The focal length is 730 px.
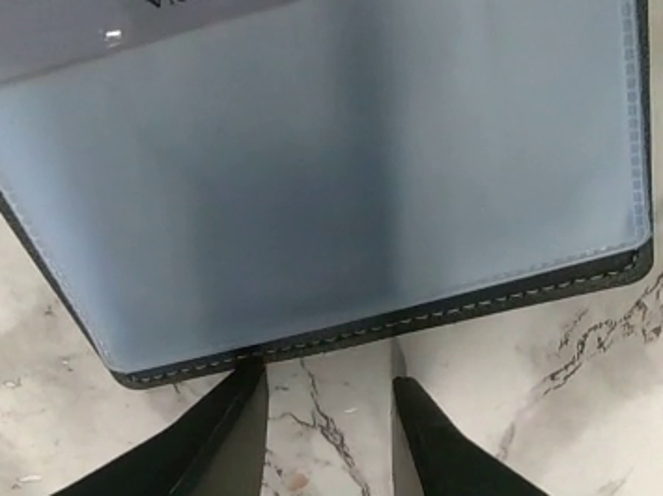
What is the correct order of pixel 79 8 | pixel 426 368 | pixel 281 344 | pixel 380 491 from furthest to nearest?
pixel 380 491, pixel 426 368, pixel 281 344, pixel 79 8

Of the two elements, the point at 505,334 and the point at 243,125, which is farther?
the point at 505,334

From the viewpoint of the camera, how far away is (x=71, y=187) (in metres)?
0.112

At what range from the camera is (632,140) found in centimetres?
10.7

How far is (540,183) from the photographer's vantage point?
11.1 cm

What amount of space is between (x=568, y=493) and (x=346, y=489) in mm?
54

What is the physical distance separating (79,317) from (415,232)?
5.9 centimetres

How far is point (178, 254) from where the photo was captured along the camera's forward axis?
11.7 centimetres

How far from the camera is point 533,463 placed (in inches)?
6.52

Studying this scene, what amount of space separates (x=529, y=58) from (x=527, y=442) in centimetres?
9.4

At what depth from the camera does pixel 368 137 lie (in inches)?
4.22

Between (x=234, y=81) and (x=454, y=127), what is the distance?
3.2cm

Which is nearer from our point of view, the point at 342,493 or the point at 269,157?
the point at 269,157

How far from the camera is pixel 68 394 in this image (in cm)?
15.0

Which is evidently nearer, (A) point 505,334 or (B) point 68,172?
(B) point 68,172

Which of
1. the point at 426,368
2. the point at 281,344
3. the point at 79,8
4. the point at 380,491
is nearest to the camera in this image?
the point at 79,8

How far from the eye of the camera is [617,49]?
0.333 feet

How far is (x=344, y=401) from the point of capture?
0.153 metres

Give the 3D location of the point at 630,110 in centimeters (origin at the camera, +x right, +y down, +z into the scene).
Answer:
(4.3, -2.0, 10.5)

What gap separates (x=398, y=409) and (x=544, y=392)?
1.86 inches

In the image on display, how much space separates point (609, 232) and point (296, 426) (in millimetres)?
79

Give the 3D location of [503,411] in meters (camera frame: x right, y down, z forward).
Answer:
(0.037, 0.036, 0.156)

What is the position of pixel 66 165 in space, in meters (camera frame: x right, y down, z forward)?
(-0.039, -0.012, 0.110)
